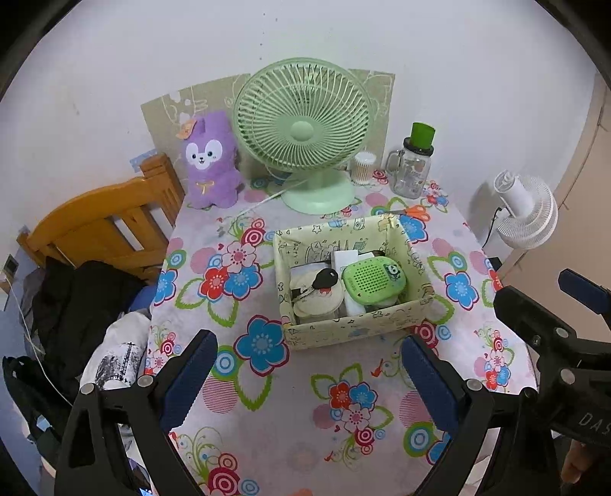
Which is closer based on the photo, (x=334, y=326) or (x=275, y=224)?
(x=334, y=326)

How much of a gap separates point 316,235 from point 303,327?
14.7 centimetres

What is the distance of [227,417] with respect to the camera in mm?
272

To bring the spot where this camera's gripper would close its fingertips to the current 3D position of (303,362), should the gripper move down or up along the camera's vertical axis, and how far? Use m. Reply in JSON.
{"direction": "down", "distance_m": 0.105}

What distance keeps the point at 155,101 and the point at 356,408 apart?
711 millimetres

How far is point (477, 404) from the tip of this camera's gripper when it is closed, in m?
0.097

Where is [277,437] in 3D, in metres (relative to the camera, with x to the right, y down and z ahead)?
(-0.042, 0.235, 0.257)

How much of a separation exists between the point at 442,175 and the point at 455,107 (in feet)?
0.809

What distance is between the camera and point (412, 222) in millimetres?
477

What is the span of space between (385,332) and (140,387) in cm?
32.1

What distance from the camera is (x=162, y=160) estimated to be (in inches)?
17.33

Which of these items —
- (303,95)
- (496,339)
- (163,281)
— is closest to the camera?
(303,95)

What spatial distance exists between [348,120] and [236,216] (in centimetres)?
31.8

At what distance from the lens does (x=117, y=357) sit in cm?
41.3

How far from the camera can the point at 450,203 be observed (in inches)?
20.50

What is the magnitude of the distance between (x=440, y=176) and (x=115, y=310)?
3.895ft

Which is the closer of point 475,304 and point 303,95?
point 303,95

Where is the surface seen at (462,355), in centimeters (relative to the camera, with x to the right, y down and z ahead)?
(25.6, 14.8, 30.6)

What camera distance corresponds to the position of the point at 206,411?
0.274 m

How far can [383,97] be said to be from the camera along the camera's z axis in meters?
0.433

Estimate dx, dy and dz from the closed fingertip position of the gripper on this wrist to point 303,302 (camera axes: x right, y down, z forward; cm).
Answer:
(-0.6, 1.6, 19.3)

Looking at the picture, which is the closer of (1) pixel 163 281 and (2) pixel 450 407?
(2) pixel 450 407

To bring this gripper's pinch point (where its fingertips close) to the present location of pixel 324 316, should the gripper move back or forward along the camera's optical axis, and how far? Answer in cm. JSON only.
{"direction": "forward", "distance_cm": 18.6}

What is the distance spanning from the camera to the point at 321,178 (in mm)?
500

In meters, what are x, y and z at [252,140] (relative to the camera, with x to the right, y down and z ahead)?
(-0.091, -0.205, 0.335)

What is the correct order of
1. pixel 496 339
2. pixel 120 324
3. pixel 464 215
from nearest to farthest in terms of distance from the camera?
1. pixel 496 339
2. pixel 120 324
3. pixel 464 215

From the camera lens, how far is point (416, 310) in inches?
10.78
